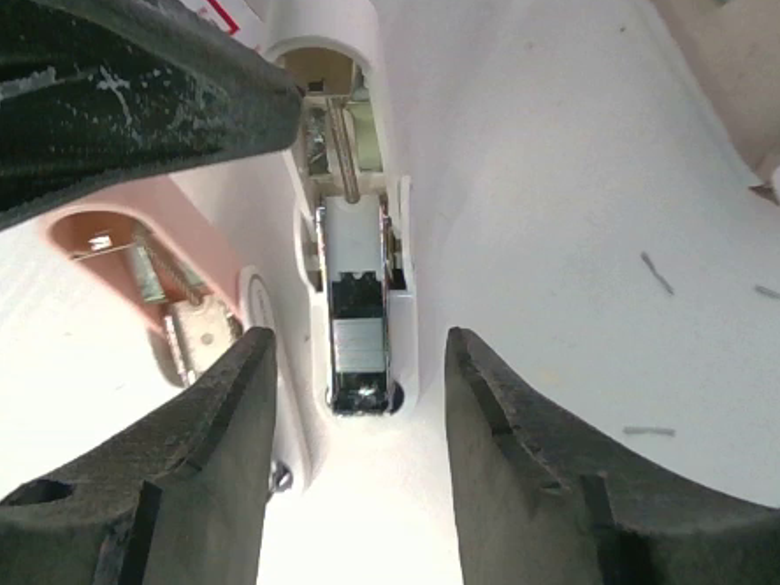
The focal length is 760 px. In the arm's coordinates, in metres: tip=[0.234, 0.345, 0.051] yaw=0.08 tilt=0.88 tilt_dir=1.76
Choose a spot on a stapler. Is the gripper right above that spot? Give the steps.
Stapler: pixel (357, 273)
Spot straight below the gripper: (376, 325)
Error right in the picture ≈ -0.004 m
Error up in the picture ≈ 0.012 m
Picture right, in the arm's axes = (cos(yaw), sin(yaw)) = (cos(0.08), sin(0.08)) = (0.997, 0.080)
Picture up, in the arm's axes = (-sin(yaw), cos(yaw)) = (-0.080, 0.997)
Move = error right * picture right + error up * picture up = -0.004 * (0.997, 0.080) + 0.012 * (-0.080, 0.997) = (-0.005, 0.012) m
New position = tip + move = (0.234, 0.345) + (-0.005, 0.012) = (0.229, 0.357) m
Distance to move = sqrt((-0.005)^2 + 0.012^2) = 0.013 m
Lined up (within 0.02 m)? 0.013 < 0.02, so yes
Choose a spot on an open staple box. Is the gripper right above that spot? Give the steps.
Open staple box: pixel (759, 36)
Spot straight below the gripper: (376, 325)
Error right in the picture ≈ 0.094 m
Error up in the picture ≈ 0.070 m
Picture right, in the arm's axes = (cos(yaw), sin(yaw)) = (cos(0.08), sin(0.08)) = (0.997, 0.080)
Picture up, in the arm's axes = (-sin(yaw), cos(yaw)) = (-0.080, 0.997)
Move = error right * picture right + error up * picture up = 0.094 * (0.997, 0.080) + 0.070 * (-0.080, 0.997) = (0.088, 0.077) m
New position = tip + move = (0.234, 0.345) + (0.088, 0.077) = (0.322, 0.422) m
Distance to move = sqrt(0.088^2 + 0.077^2) = 0.117 m
Lined up (within 0.02 m)? 0.117 >= 0.02, so no
